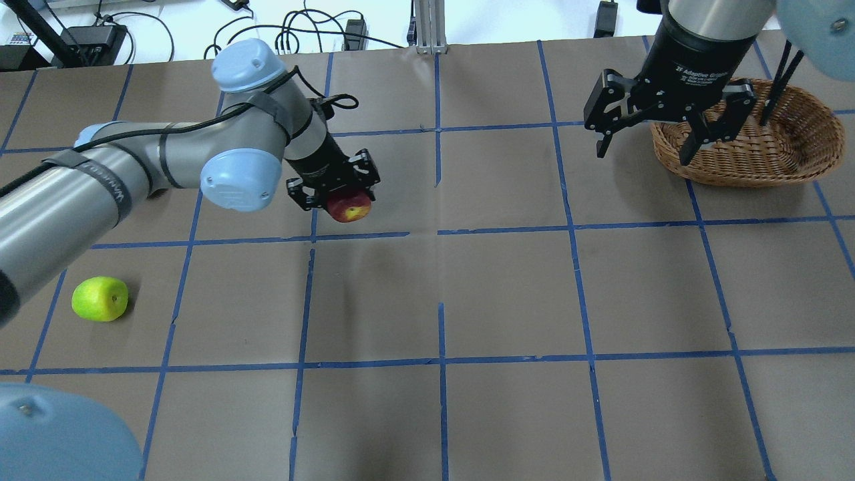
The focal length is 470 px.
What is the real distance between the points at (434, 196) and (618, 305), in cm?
38.8
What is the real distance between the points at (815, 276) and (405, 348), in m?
0.722
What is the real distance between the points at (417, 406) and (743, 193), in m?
0.717
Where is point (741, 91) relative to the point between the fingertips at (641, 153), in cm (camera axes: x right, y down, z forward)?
5.1, -4.2, -9.5
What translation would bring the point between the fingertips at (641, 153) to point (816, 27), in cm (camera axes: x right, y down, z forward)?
-4.6, -1.0, -29.7
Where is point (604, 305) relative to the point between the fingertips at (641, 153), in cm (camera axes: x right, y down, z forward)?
6.2, 21.2, 27.6
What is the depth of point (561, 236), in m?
0.866
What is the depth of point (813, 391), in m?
0.740
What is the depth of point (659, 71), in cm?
41.6
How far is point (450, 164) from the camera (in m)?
0.945
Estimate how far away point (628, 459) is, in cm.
71.2
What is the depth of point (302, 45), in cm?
119.5
